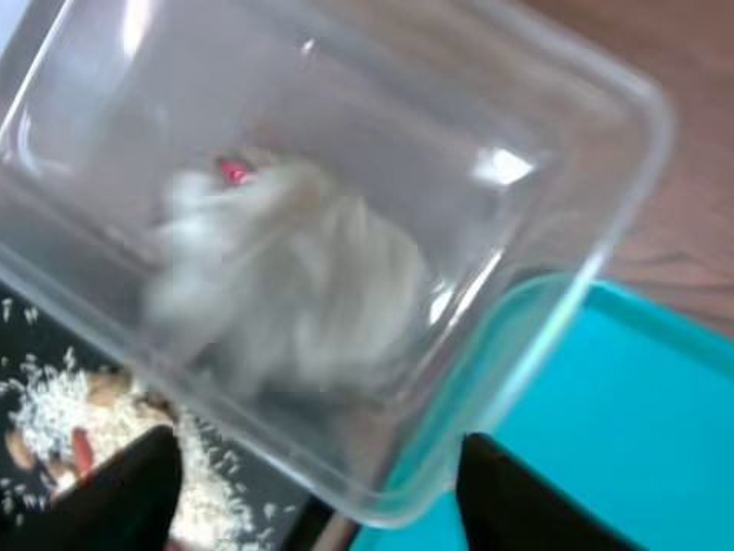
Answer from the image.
The teal tray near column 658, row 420 is located 25.1 centimetres from the end effector's fingertips.
